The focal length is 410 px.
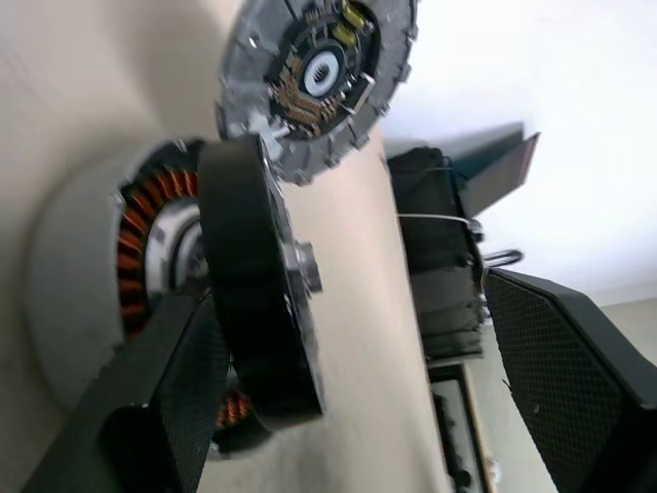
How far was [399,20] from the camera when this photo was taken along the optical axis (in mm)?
153

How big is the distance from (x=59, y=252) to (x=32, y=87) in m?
0.049

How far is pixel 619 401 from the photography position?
58 mm

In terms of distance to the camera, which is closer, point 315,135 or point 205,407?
point 205,407

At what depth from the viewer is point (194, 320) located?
80 millimetres

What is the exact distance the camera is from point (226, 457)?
0.337 ft

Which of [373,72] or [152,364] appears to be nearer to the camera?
[152,364]

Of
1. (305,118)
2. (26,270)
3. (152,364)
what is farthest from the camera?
(305,118)

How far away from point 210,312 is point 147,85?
10.3 cm

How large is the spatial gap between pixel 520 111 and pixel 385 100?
0.738m

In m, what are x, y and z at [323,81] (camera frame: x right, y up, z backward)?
(-0.001, 0.064, -0.155)

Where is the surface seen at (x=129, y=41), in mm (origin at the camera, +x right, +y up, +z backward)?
(-71, 75, -144)

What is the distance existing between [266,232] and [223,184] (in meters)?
0.014

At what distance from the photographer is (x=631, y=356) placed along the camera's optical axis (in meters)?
0.062

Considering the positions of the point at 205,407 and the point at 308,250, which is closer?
the point at 205,407

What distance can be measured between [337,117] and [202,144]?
0.065m

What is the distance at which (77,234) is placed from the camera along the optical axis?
86 mm

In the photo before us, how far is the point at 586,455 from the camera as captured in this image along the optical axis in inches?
2.54

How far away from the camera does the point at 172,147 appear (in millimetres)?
114

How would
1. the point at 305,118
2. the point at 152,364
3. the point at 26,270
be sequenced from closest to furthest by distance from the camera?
the point at 152,364, the point at 26,270, the point at 305,118

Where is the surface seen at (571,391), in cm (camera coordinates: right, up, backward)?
(4.1, -2.4, -6.7)

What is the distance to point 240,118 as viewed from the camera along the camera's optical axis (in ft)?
0.441

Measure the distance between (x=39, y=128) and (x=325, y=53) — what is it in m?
0.095
